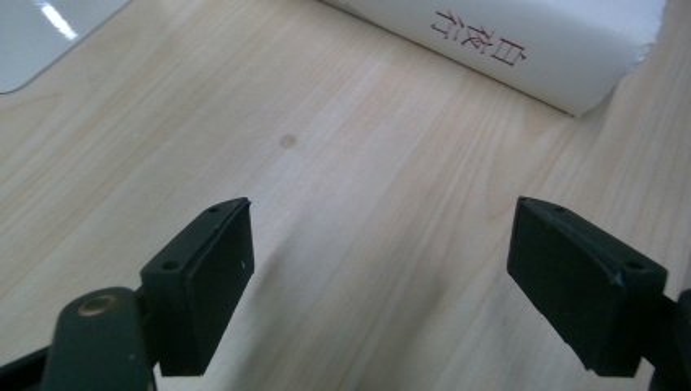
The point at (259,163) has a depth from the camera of 13.5 centimeters.
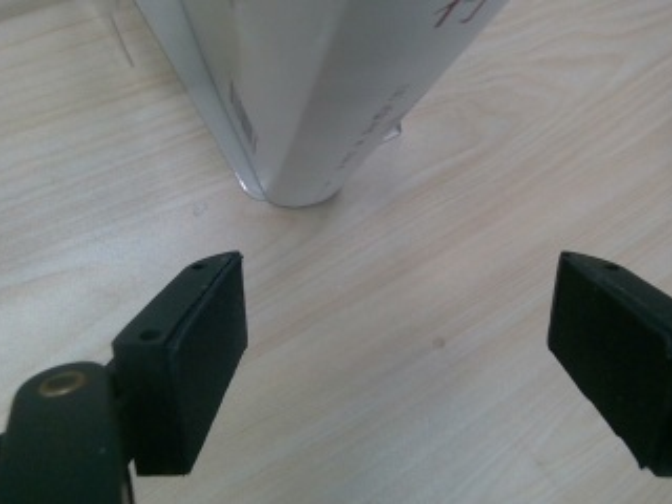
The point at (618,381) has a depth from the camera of 7.7 centimeters.
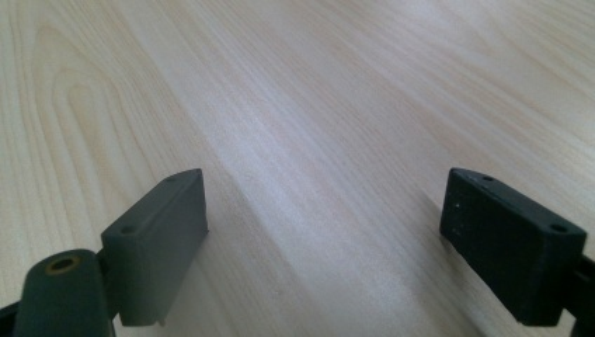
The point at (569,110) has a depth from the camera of 12.7 centimeters.
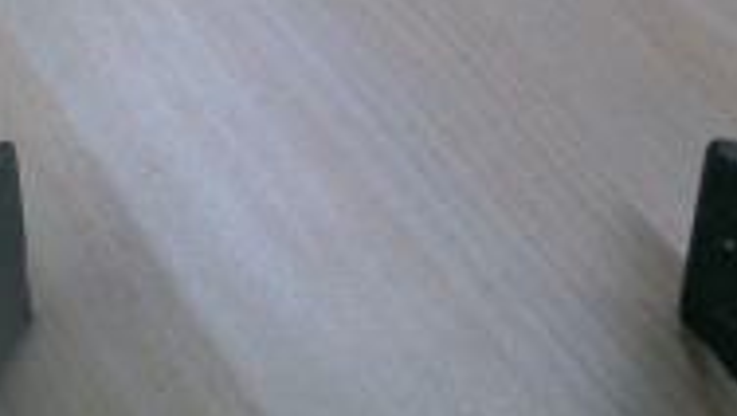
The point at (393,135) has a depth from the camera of 11.5 centimeters.
